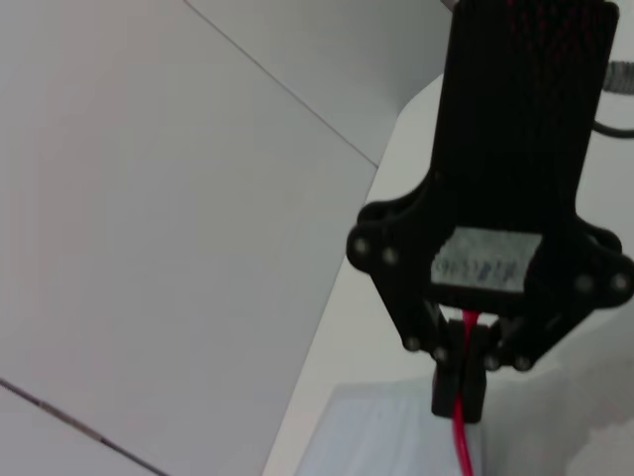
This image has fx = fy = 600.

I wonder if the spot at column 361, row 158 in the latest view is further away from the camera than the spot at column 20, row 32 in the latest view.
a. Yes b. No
a
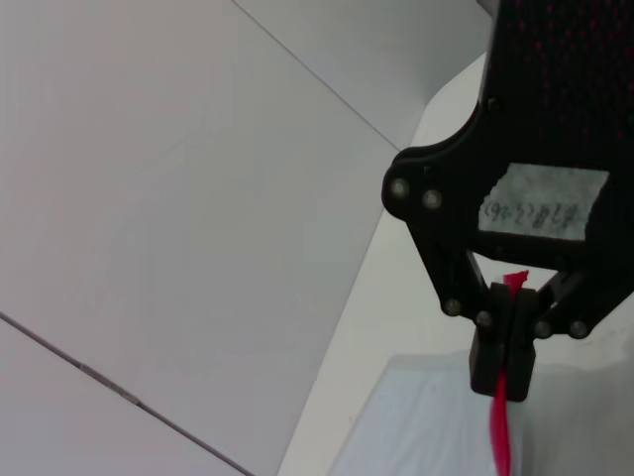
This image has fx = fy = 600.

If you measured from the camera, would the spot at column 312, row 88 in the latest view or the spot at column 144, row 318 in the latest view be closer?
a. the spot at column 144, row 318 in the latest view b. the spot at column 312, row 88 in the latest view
a
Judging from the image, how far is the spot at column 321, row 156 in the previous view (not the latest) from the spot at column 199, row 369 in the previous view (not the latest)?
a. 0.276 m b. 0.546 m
a
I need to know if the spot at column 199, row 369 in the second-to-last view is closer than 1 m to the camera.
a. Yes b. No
a
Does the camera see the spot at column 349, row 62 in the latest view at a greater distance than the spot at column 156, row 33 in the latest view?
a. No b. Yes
b
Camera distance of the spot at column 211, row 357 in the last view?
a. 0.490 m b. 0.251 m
a
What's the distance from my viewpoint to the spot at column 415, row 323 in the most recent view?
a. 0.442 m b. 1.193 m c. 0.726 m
a
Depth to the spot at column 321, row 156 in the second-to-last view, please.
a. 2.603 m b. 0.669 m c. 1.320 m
b
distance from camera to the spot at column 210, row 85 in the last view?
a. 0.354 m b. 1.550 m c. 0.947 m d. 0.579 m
d
